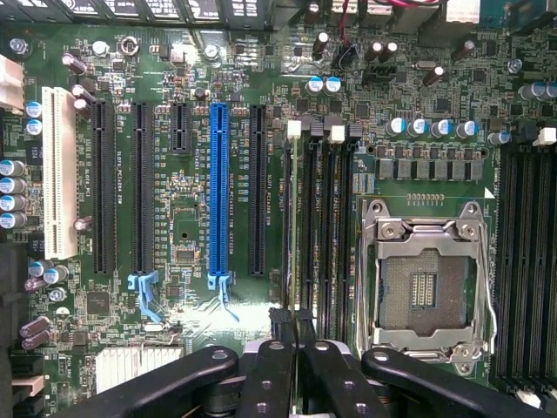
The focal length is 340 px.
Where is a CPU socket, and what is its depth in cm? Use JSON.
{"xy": [422, 283], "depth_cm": 19.7}
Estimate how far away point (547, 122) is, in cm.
19.5
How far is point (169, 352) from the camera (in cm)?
18.8
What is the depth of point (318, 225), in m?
0.193
